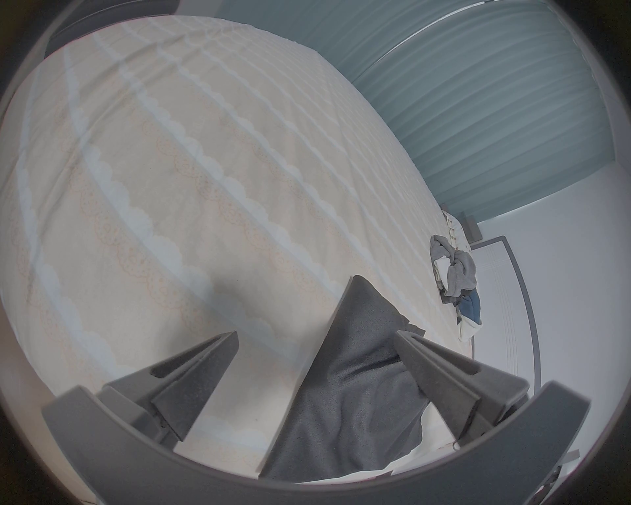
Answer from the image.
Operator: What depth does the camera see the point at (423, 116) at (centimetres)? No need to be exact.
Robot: Around 93 cm
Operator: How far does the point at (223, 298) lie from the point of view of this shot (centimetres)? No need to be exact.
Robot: Around 11 cm
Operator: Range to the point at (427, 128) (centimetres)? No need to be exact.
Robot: Around 98 cm
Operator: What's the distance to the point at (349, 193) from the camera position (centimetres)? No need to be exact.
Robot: Around 25 cm
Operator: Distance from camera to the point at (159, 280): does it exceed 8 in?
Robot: No
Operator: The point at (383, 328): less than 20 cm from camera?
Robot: Yes
